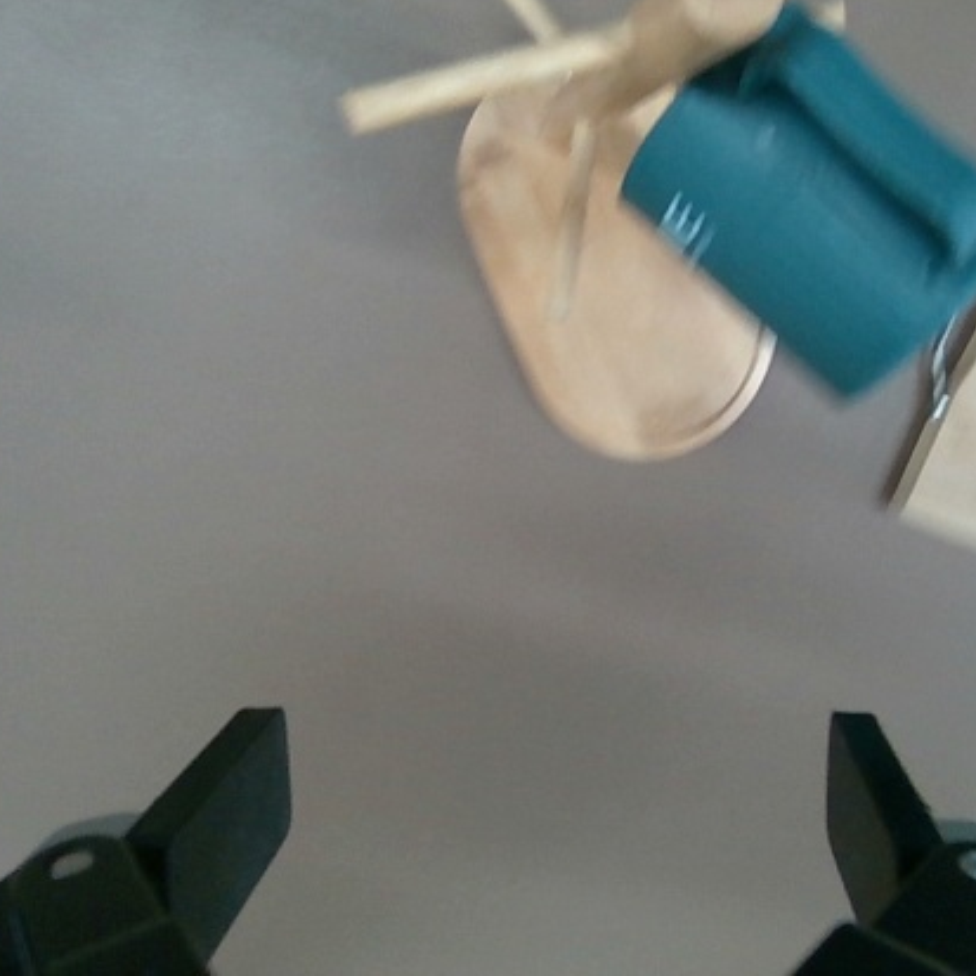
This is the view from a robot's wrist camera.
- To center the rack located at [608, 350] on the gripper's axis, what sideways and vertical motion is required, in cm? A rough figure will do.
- right: 1 centimetre, up: 7 centimetres
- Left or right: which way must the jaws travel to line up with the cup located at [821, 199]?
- right
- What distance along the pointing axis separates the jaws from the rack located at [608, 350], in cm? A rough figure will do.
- about 33 centimetres
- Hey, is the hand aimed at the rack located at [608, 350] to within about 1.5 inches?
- nope
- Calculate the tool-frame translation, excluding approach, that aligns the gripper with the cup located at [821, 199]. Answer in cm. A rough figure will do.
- right: 6 centimetres, up: 11 centimetres
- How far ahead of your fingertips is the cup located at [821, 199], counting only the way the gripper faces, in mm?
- about 83 millimetres
